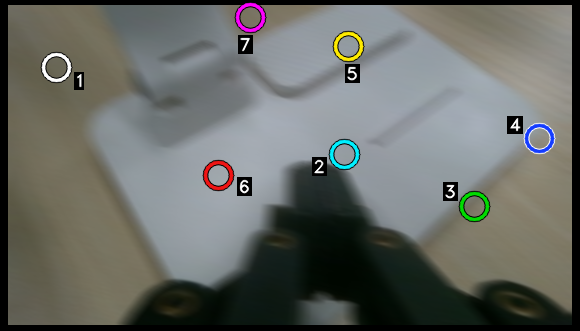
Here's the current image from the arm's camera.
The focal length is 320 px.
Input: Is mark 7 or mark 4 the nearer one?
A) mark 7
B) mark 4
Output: B
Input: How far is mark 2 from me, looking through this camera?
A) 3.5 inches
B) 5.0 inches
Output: B
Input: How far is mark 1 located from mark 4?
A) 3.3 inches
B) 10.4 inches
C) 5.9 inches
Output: B
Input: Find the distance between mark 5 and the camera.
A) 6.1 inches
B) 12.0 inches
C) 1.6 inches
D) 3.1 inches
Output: A
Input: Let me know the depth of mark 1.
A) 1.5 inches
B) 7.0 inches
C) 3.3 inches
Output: B
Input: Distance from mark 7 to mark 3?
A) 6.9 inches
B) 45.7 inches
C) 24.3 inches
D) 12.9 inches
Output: A
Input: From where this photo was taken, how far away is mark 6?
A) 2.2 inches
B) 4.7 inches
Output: B
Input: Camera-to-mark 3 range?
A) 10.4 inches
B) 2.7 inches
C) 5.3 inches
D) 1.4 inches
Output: C
